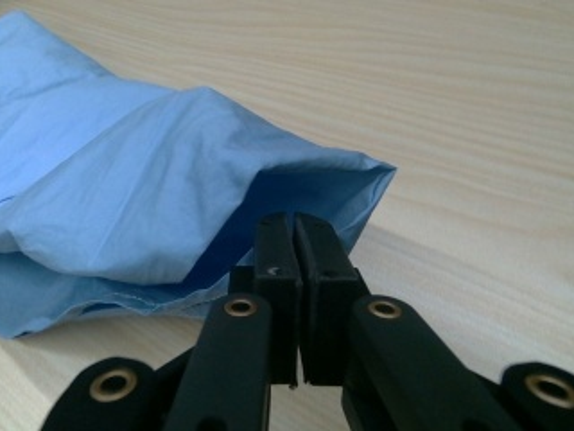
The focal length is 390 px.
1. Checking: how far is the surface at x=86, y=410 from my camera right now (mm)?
About 49 millimetres.
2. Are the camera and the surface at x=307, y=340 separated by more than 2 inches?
Yes.
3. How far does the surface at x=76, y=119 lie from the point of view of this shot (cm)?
About 19.7 centimetres.
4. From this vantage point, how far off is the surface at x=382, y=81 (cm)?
About 23.3 centimetres.
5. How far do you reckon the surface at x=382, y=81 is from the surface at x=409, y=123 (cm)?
About 3.6 centimetres.
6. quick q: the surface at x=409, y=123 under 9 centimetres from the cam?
No.
